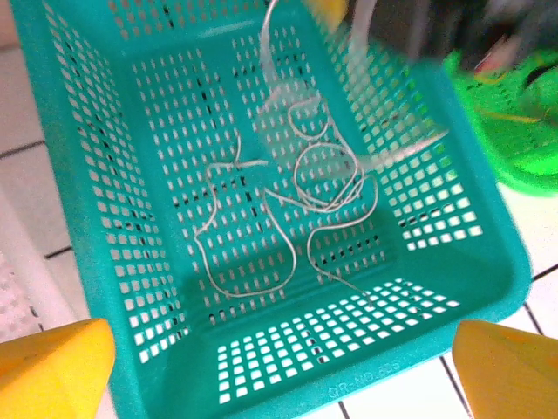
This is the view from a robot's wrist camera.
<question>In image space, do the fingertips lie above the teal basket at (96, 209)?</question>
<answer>no</answer>
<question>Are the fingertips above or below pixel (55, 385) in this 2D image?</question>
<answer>above</answer>
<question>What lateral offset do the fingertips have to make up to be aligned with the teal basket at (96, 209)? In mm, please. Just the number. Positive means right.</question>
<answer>-111</answer>
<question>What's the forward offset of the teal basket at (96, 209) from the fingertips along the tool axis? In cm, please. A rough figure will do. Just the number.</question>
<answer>12</answer>
